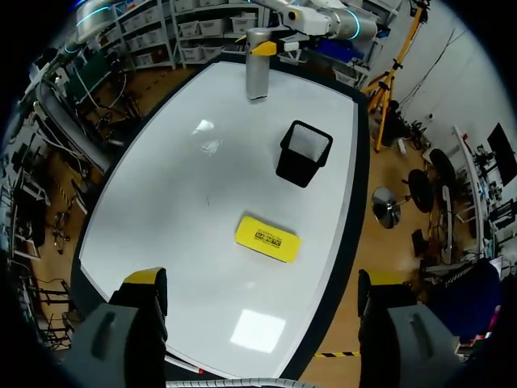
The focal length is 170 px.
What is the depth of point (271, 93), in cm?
45.1
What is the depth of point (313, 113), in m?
0.43
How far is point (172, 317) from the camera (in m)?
0.24
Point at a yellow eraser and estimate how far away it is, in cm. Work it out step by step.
Pixel: (261, 238)
Opposite edges: (238, 228), (298, 252)
Span in pixels = sqrt((298 - 238)^2 + (252 - 228)^2) = 65 px
True span: about 10.9 cm
Distance = focal length * true span / span in pixels = 170 * 10.9 / 65 = 28.5 cm
